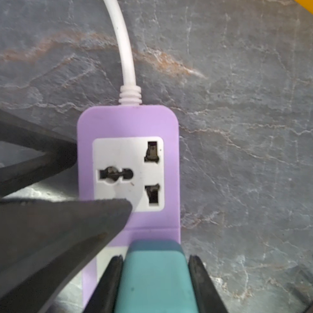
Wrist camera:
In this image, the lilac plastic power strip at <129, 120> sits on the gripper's left.
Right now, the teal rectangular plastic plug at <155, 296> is 3 cm from the gripper tips.
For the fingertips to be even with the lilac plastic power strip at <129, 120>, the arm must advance 4 cm.
